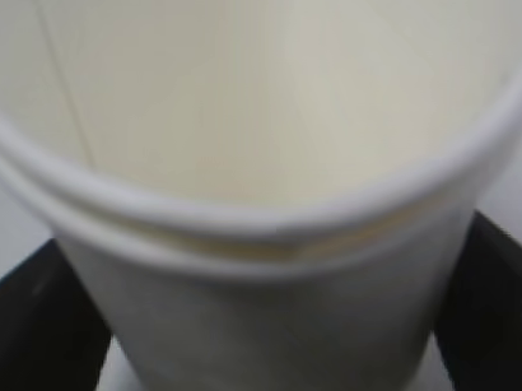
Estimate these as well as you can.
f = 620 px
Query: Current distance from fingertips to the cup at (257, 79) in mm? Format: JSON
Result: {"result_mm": 33}
